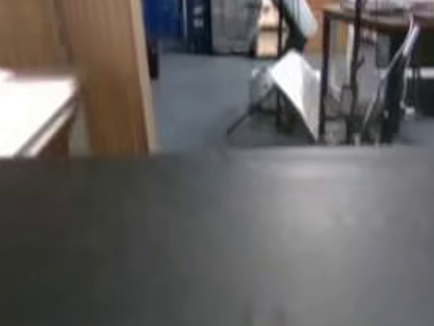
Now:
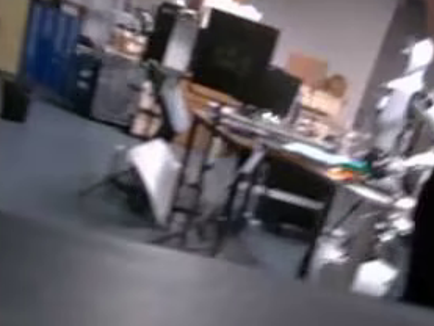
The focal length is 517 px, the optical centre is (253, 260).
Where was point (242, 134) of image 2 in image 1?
[387, 14]
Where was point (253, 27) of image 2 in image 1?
out of view
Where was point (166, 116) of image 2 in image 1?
[292, 24]
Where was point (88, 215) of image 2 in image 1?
[246, 148]
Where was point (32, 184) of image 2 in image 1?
[186, 133]
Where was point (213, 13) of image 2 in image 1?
out of view
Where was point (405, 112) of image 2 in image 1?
out of view
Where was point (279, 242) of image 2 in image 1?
out of view
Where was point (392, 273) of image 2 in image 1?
out of view
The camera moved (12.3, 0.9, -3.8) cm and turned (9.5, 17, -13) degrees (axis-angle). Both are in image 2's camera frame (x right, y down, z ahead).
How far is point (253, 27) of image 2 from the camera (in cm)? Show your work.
Match in image 1: out of view, so can't triangulate
Estimated depth ≈ 211.4 cm
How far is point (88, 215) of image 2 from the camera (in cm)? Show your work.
Match in image 1: (246, 148)
Lens distortion: small
Corrected for the turn = (246, 148) rotated by (-9.5, -17, 13) degrees = (107, 216)
Shift in x = 107 - 88 = 19 px
Pixels from centre = 107 - 253 = -146 px
Depth = (focal length · move right - pixels from centre · move ahead) / shift = (517 · 12.3 - (-146) · (-3.8)) / 19 = (6359.1 - 554.8) / 19 = 5804.3 / 19 = 305.5 cm
